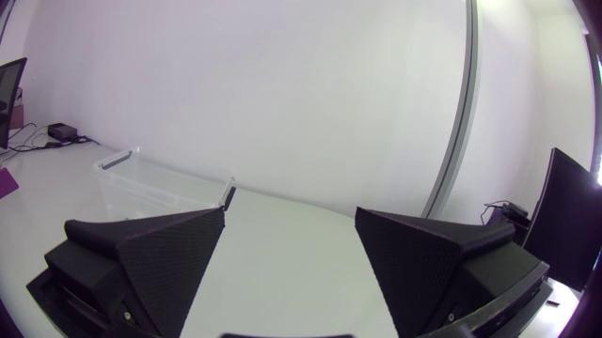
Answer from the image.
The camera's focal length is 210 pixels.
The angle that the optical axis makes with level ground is 16 degrees.
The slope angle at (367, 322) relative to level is 0 degrees.
